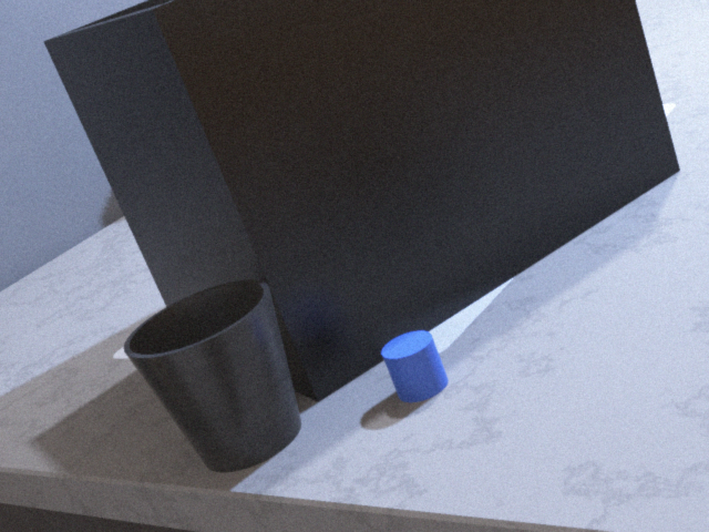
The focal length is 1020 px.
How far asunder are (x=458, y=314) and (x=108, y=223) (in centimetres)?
67.4

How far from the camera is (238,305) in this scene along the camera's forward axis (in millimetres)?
547

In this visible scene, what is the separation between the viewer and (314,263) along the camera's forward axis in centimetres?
54.3

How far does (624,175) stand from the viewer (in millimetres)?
652

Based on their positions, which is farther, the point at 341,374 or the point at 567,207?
the point at 567,207

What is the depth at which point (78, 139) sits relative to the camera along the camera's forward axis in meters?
1.147

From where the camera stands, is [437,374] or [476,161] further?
[476,161]

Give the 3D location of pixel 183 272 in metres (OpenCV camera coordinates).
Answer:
(-0.107, 0.004, 0.643)

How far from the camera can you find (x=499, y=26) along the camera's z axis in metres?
0.588

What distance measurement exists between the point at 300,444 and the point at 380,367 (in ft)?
0.240

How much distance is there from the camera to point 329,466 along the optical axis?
48.7 centimetres

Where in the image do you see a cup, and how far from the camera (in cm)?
(221,374), 48.8 cm

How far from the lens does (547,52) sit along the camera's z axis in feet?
1.998

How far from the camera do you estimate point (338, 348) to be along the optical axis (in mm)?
556

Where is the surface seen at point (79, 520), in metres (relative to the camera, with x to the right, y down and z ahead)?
(-0.299, 0.276, 1.116)

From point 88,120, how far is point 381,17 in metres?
0.217

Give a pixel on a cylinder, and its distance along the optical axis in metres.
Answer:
(414,366), 0.507 metres

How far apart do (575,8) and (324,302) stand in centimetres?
24.0
